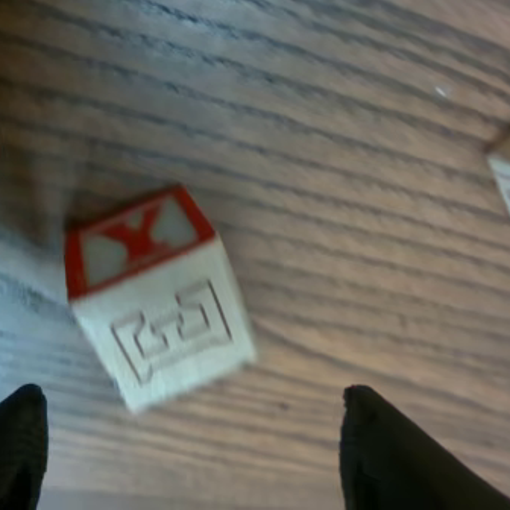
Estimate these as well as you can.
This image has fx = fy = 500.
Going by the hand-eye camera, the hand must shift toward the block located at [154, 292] up.
